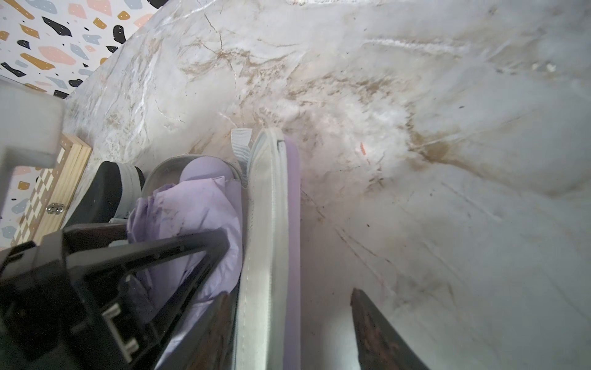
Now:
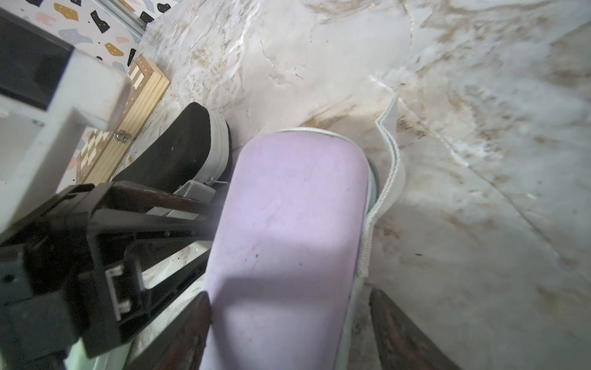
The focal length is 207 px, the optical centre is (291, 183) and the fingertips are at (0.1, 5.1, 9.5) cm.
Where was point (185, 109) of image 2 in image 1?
[99, 168]
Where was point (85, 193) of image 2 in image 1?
[34, 249]
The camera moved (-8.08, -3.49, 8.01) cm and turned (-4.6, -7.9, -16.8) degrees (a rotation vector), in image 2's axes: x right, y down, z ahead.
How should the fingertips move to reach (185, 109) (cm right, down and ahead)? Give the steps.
In image 1: (99, 168)
Lens distortion: small
Without the rotation = (99, 168) rotated by (4.6, 7.9, 16.8) degrees = (156, 107)
Parallax in x = 156 - 185 = -29 px
Pixels from centre = 156 - 291 = -135 px
Depth = (focal length * move right - pixels from centre * move ahead) / parallax = (207 * (-8.08) - (-135) * 8.01) / (-29) = (-1672.56 - (-1081.35)) / (-29) = -591.21 / (-29) = 20.4 cm
Right of the camera: about -10.4 cm
Down from the camera: about -6.7 cm
From the fingertips = (right, down, depth) - fingertips = (-10.4, -6.7, 20.4) - (0.1, 5.1, 9.5) = (-10.5, -11.8, 10.9) cm
Between the fingers? no
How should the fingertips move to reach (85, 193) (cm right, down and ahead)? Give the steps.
In image 1: (34, 249)
Lens distortion: small, but non-square pixels can throw off triangulation
Depth by eye: about 12.4 cm
Right of the camera = (x - centre x) * depth / focal length = (85 - 291) * 12.4 / 207 = -12.3 cm
Down from the camera = (y - centre y) * depth / focal length = (193 - 183) * 12.4 / 207 = 0.6 cm
From the fingertips = (right, down, depth) - fingertips = (-12.3, 0.6, 12.4) - (0.1, 5.1, 9.5) = (-12.4, -4.5, 2.9) cm
Between the fingers? no
